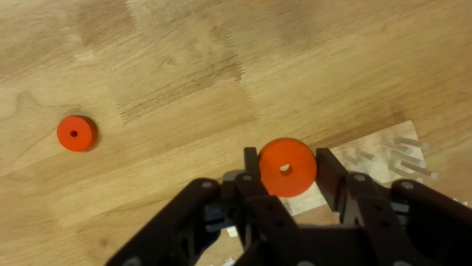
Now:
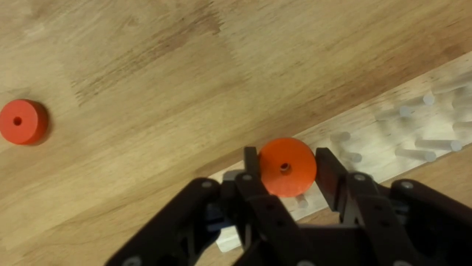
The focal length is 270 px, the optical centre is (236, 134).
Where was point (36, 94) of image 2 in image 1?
[86, 111]
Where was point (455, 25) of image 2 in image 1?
[403, 98]
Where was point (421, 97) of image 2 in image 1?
[372, 147]
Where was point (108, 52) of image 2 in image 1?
[149, 83]
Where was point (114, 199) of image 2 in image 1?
[151, 196]
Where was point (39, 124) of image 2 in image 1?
[92, 137]
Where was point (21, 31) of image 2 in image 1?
[72, 55]
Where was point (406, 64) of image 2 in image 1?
[367, 121]
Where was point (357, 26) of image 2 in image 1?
[340, 89]
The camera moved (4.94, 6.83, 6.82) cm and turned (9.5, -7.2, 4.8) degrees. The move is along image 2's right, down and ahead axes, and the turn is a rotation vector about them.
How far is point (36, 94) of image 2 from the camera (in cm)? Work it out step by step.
Match in image 1: (86, 111)
Lens distortion: small
Corrected for the turn = (86, 111) rotated by (-9.5, 7.2, -4.8) degrees = (128, 166)
Parallax in x = 128 - 36 = 92 px
Pixels from centre = 128 - 236 = -108 px
Depth = (focal length · move right - pixels from centre · move ahead) / parallax = (270 · 4.94 - (-108) · 6.82) / 92 = (1333.8 - (-736.56)) / 92 = 2070.36 / 92 = 22.5 cm
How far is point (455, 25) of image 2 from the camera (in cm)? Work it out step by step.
Match in image 1: (403, 98)
Lens distortion: small
Corrected for the turn = (403, 98) rotated by (-9.5, 7.2, -4.8) degrees = (449, 125)
Parallax in y = 125 - 25 = 100 px
Pixels from centre = 125 - 134 = -9 px
Depth = (focal length · move down - pixels from centre · move ahead) / parallax = (270 · 6.83 - (-9) · 6.82) / 100 = (1844.1 - (-61.38)) / 100 = 1905.48 / 100 = 19.1 cm
